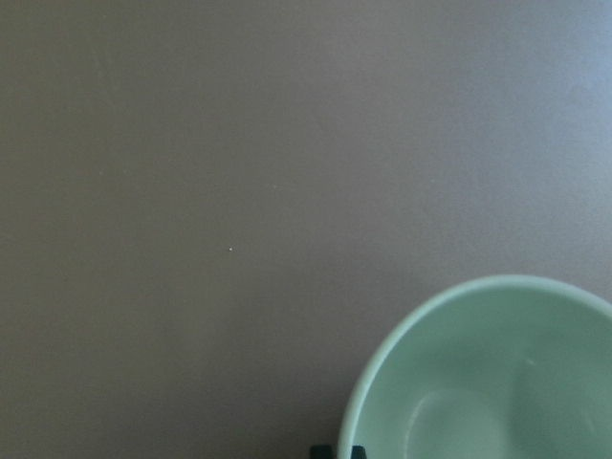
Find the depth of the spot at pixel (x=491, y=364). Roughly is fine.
around 19cm
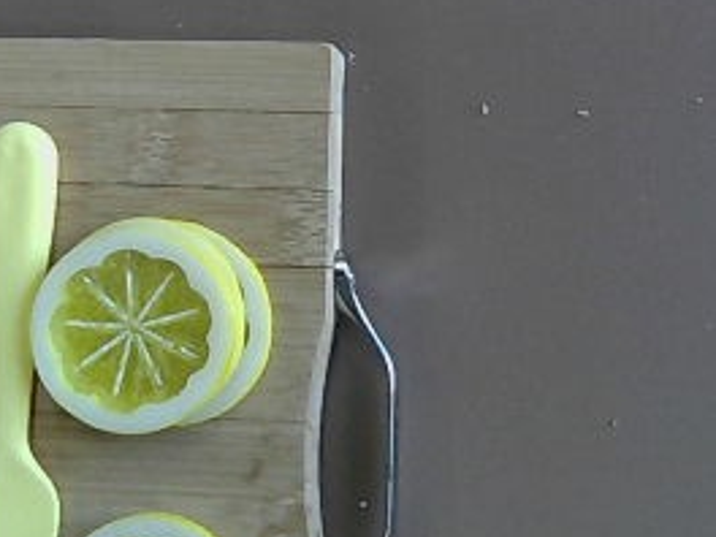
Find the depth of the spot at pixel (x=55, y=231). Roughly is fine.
around 37cm
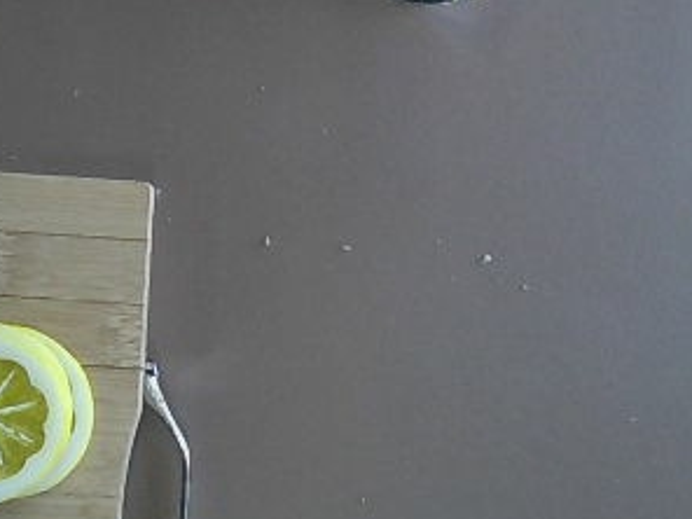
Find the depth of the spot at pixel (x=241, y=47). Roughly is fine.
around 39cm
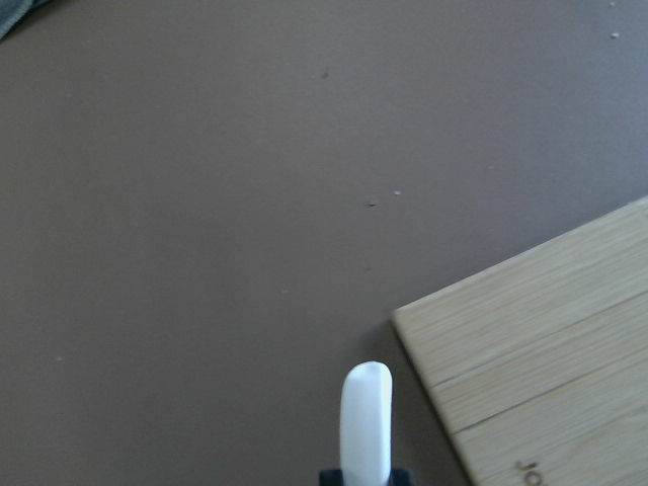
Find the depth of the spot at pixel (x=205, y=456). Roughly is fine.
around 25cm
